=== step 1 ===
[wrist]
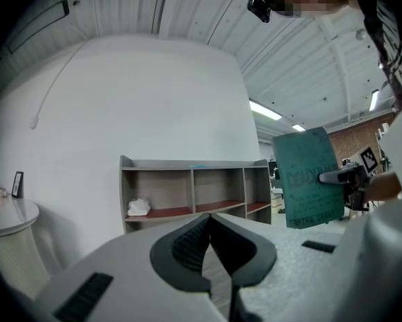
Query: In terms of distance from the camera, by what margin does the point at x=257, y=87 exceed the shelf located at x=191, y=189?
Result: 1.233 m
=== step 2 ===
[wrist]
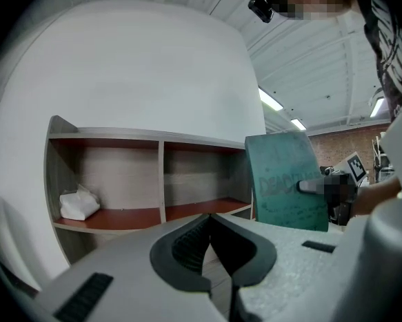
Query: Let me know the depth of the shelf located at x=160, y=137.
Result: 0.231 m
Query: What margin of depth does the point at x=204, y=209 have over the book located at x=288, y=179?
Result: 0.162 m
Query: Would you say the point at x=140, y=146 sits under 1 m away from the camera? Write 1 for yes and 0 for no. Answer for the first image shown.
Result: 1
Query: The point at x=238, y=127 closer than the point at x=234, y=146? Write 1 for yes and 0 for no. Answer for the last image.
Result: 0
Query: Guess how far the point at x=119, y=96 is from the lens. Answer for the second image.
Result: 0.288 m
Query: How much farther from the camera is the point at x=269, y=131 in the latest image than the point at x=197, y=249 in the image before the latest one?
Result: 4.026 m
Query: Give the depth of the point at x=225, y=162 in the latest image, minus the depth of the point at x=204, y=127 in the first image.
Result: -0.223 m
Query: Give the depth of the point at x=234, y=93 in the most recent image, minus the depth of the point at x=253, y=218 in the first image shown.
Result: -0.174 m
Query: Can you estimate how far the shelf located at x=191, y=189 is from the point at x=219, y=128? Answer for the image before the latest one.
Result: 0.486 m
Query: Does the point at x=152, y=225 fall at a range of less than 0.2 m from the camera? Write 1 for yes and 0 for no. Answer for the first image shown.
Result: 0
